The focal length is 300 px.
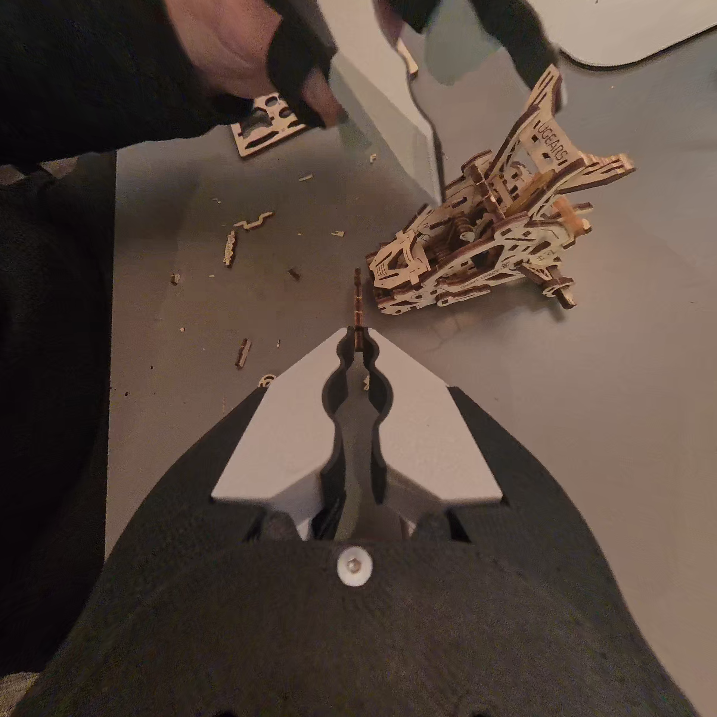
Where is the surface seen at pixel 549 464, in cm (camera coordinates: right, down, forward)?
(8.5, 4.7, 13.4)

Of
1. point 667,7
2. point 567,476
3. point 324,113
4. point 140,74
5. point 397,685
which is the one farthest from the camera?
point 667,7

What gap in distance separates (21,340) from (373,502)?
0.23 m

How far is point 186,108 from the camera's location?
0.19 meters

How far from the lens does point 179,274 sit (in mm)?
234

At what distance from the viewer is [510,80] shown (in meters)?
0.23

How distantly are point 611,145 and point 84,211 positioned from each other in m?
0.44

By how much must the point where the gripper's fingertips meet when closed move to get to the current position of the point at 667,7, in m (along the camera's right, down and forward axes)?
(0.213, -0.228, 0.055)

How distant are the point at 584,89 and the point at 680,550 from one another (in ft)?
0.90

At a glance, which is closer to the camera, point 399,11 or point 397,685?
point 397,685

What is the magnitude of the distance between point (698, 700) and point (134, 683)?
17.0 centimetres

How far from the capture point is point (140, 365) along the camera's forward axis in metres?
0.21

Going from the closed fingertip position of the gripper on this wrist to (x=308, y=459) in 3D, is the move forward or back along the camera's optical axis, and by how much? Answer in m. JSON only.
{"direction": "back", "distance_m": 0.081}

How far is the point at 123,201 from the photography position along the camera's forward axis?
0.29 metres

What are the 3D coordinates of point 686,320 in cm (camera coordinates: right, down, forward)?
(15.4, -1.8, 14.1)

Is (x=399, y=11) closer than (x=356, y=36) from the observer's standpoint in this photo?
No

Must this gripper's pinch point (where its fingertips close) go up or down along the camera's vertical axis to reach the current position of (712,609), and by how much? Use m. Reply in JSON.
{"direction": "down", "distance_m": 0.104}

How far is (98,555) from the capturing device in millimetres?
188

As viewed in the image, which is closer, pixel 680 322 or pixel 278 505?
pixel 278 505

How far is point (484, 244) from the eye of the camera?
0.422 feet

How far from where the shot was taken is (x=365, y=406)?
163mm

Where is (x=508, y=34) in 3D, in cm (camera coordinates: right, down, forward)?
(6.5, -14.0, 13.0)

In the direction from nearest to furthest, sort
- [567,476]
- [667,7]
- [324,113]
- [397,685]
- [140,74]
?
[397,685] < [567,476] < [324,113] < [140,74] < [667,7]

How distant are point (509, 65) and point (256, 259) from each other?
0.24 meters

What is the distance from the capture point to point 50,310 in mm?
200

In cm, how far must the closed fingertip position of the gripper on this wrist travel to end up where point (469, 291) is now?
6.3

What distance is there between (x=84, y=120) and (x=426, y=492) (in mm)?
303
